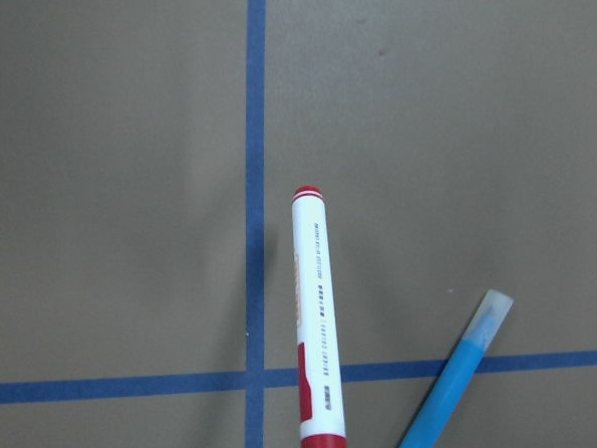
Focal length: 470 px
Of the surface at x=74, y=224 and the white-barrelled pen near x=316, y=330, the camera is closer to the white-barrelled pen near x=316, y=330.
